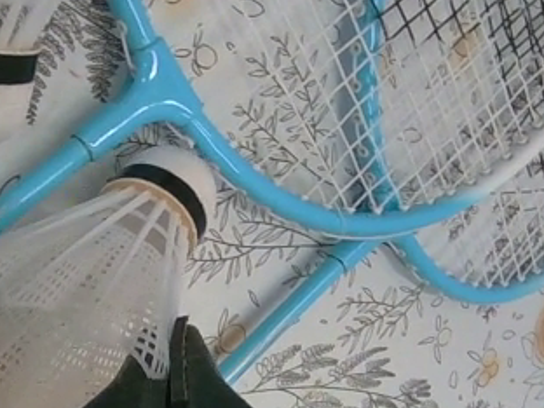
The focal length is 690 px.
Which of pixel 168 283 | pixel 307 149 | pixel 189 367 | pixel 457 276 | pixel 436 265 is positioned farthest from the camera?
pixel 457 276

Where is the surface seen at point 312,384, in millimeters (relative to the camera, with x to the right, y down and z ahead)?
(14, 63, 239)

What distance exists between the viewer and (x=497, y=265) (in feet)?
0.955

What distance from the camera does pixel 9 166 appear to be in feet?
0.516

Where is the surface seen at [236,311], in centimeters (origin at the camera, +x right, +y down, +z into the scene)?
(-1.1, 3.3, 21.0)

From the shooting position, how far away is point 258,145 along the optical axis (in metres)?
0.202

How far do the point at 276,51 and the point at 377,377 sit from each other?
0.427 ft

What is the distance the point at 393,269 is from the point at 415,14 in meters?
0.087

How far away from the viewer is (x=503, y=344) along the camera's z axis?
0.309 metres

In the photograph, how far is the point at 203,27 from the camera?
183mm

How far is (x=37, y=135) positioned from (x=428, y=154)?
0.136m

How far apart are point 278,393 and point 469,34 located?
136mm

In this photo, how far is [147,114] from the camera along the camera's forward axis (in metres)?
0.163

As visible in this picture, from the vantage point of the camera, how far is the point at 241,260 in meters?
0.208

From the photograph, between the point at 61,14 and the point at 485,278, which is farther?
the point at 485,278

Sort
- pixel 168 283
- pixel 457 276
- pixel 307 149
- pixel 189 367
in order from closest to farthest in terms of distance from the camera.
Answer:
pixel 189 367 → pixel 168 283 → pixel 307 149 → pixel 457 276

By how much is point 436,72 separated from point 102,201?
0.133 metres

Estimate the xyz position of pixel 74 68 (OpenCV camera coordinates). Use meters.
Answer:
(-0.048, -0.033, 0.163)

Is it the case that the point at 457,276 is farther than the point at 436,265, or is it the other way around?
the point at 457,276

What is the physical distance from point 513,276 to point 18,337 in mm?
220

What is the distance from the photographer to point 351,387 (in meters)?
0.252

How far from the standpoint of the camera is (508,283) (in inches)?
11.40

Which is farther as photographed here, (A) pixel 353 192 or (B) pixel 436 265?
(B) pixel 436 265
